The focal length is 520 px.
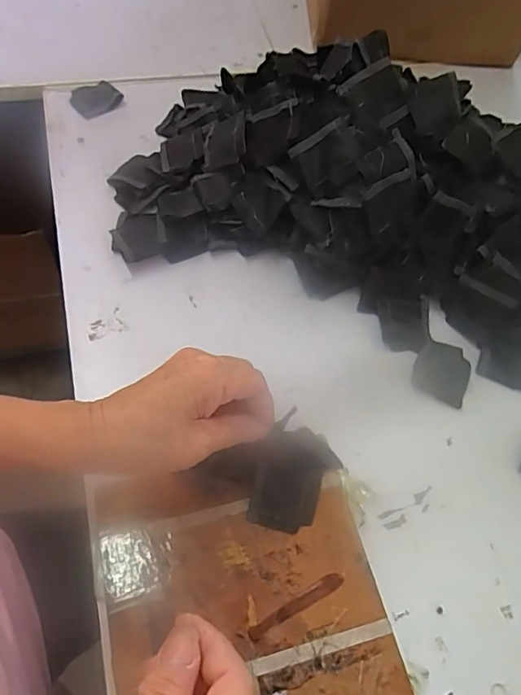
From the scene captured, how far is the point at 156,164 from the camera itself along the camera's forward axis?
549 millimetres

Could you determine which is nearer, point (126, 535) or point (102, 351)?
point (126, 535)

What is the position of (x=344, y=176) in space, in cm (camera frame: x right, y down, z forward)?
(7.2, -14.6, 44.0)

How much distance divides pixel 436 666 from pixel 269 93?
0.488 m

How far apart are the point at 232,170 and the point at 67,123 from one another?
237 mm

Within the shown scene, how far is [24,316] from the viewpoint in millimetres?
1014

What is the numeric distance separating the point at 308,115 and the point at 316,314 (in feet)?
0.576

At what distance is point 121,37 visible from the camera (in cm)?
73.9

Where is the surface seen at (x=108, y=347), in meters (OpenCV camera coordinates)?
(-0.132, 0.000, 0.450)

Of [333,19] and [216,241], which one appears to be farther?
[333,19]

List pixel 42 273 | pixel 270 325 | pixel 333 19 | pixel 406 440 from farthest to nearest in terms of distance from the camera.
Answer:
1. pixel 42 273
2. pixel 333 19
3. pixel 270 325
4. pixel 406 440

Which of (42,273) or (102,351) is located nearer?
(102,351)

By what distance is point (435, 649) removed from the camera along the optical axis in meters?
0.350

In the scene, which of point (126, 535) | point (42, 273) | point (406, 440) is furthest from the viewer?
point (42, 273)

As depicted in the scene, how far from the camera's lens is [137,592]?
1.128 ft

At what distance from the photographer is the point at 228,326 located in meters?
0.471

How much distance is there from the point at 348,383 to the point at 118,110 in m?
0.433

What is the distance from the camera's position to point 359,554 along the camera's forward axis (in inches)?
14.40

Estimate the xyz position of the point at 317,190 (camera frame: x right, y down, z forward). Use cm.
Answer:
(5.0, -13.7, 45.0)

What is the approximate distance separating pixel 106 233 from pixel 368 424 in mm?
305

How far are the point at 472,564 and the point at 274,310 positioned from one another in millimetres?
262

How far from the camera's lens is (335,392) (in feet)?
1.468

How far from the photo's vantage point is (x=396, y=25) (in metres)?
0.678
